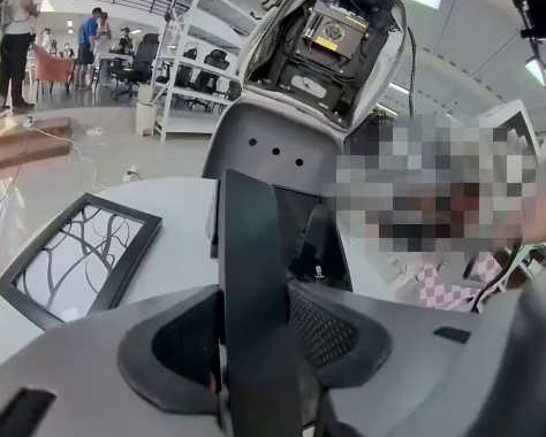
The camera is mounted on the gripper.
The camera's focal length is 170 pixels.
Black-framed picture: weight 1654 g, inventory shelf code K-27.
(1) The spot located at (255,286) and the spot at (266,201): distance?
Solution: Approx. 6.0 cm
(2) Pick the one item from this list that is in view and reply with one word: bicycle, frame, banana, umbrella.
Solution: Frame
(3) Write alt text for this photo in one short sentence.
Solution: A gripper's view of a white table with a black-framed branch picture, in a bright room with people in the background.
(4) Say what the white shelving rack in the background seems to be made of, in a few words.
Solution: White-painted metal
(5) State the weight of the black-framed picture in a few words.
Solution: 1654 g
